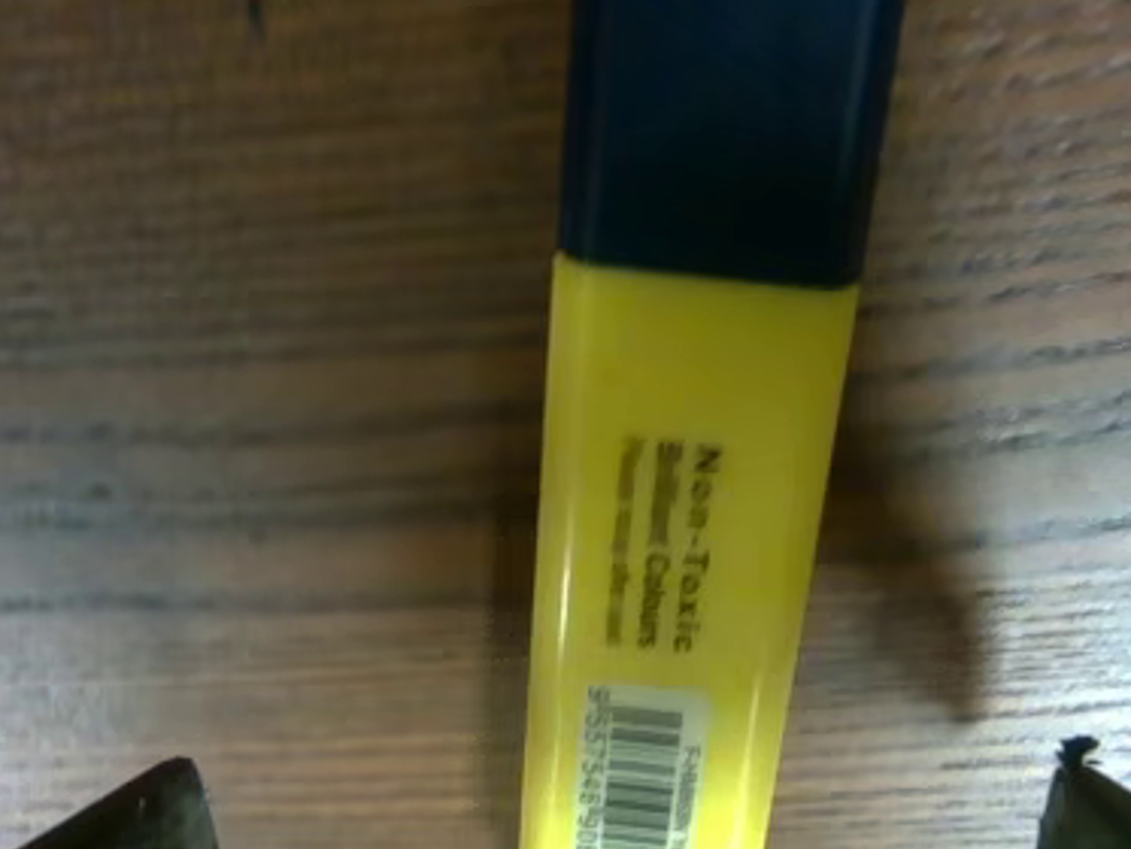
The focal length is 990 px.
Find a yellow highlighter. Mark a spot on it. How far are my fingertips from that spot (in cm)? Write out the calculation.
Where the fingertips would meet: at (625, 813), depth ≈ 9.5 cm
Yellow highlighter: at (741, 1), depth ≈ 6.9 cm
Ahead = object depth - fingertip depth = 6.9 - 9.5 = -2.6 cm
Right of the fingertips ≈ 0.8 cm
Down from the fingertips ≈ -6.7 cm
Straight-line distance = √(ahead² + right² + down²) = √((-2.6)² + 0.8² + (-6.7)²) = 7.2 cm
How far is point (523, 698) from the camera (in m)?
0.111
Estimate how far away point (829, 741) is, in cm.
11.0
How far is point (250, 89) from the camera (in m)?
0.092
